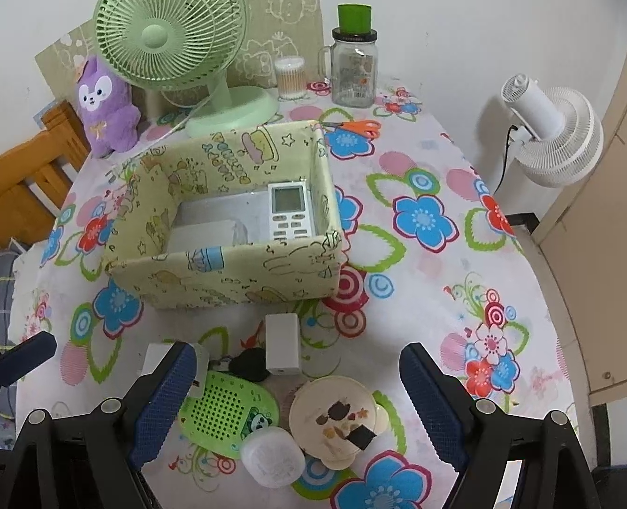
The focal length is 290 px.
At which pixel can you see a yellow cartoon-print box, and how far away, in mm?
(225,275), 216 mm

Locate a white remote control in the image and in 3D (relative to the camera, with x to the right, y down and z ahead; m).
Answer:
[290,209], at (-0.024, -0.048, 0.303)

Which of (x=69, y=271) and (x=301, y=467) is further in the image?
(x=69, y=271)

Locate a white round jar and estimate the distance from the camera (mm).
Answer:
(271, 453), 181 mm

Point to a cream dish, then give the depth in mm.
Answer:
[337, 415], 211 mm

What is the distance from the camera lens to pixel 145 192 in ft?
0.87

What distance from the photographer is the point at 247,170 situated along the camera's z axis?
313mm

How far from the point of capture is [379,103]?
0.47m

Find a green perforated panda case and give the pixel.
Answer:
(230, 408)

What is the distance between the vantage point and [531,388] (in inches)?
8.24

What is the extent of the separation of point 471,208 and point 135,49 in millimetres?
477

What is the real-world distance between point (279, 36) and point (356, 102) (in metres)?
0.21

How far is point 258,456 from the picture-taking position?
178 millimetres

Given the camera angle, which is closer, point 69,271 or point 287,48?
point 69,271

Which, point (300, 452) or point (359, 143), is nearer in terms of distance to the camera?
point (300, 452)

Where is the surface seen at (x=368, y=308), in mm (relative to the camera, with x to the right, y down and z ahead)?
(53, 51, 270)

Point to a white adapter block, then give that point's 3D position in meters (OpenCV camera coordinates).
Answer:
[282, 343], at (-0.024, 0.070, 0.220)

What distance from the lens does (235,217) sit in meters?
0.33

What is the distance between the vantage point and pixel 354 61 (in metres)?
0.39

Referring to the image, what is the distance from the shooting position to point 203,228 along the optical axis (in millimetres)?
284

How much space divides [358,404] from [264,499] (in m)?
0.12

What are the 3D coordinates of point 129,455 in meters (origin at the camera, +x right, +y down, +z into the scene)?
(-0.046, 0.051, 0.048)

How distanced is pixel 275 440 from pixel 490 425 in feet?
0.58
